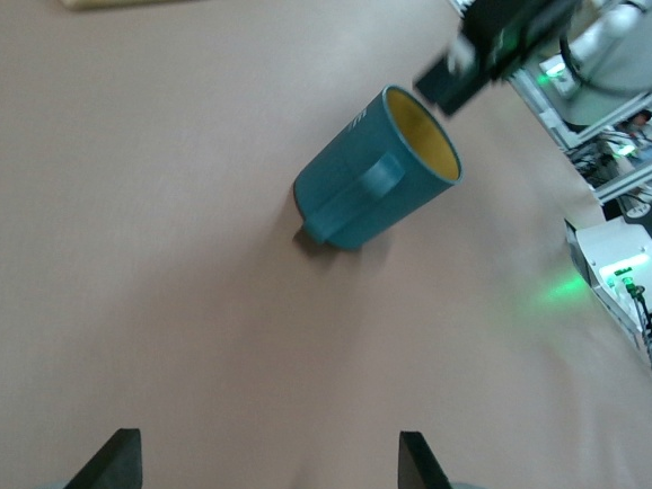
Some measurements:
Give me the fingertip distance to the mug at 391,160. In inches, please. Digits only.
7.1

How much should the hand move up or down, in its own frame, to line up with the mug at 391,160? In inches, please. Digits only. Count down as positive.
-4.8

